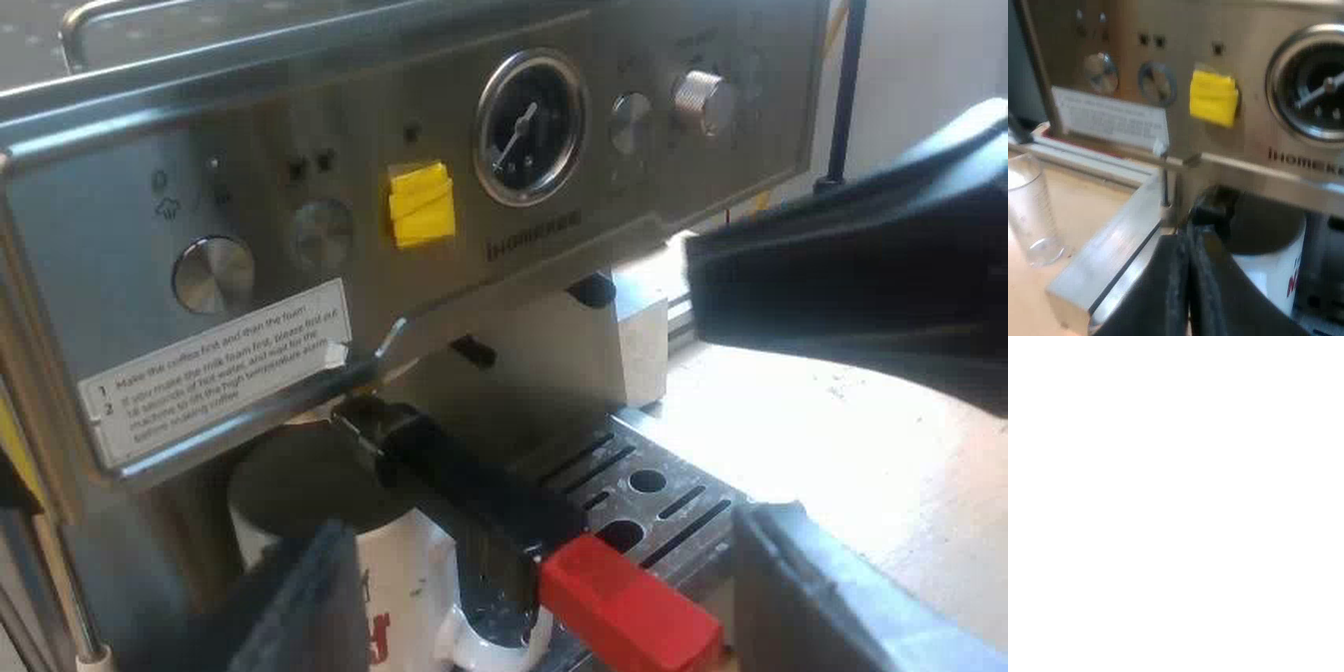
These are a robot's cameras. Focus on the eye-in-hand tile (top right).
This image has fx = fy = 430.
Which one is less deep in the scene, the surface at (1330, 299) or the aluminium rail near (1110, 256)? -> surface at (1330, 299)
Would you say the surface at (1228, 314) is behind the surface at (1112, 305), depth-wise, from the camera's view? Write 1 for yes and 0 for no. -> 0
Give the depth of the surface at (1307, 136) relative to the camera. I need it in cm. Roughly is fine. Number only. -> 18
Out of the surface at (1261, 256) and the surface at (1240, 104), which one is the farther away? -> surface at (1261, 256)
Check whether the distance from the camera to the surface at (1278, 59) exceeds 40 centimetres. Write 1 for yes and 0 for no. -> 0
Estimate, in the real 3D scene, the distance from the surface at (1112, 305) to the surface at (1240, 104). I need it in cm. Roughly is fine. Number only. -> 24
